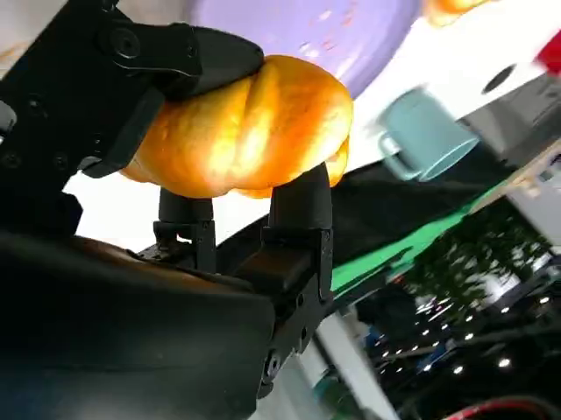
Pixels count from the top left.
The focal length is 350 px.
please estimate depth for the spot at pixel x=512, y=308
Report lengths in centimetres.
463
Which one is closer up, the spot at pixel x=531, y=57 or the spot at pixel x=497, y=318?
spot at pixel x=531, y=57
Tell me the distance from the viewpoint to the spot at pixel x=442, y=260. Report lengths in centimetres.
337
Distance between the spot at pixel x=440, y=209 and the spot at pixel x=442, y=150 please
Report lengths in centimetres.
50
The spot at pixel x=516, y=402 — depth, in centimetres?
435
Could you estimate how far the spot at pixel x=440, y=209 is from the camera, in centimetres?
84
Estimate how far from the lens the spot at pixel x=442, y=150 is. Report lengths in centimetres.
39
